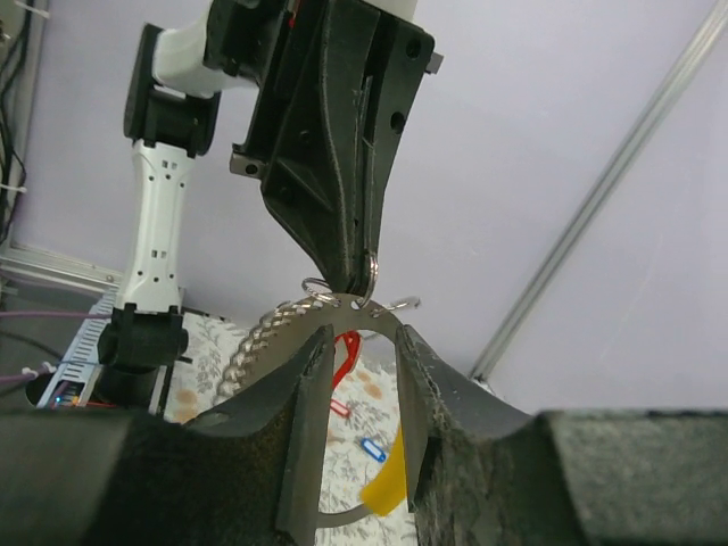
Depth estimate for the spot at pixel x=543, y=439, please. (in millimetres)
35 mm.

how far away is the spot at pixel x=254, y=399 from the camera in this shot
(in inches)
3.3 in.

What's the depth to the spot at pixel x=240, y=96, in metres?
0.712 m.

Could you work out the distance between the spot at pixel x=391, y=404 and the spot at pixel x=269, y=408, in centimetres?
78.6 cm.

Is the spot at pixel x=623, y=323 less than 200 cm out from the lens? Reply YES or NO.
YES.

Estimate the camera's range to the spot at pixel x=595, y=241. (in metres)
0.947 m.

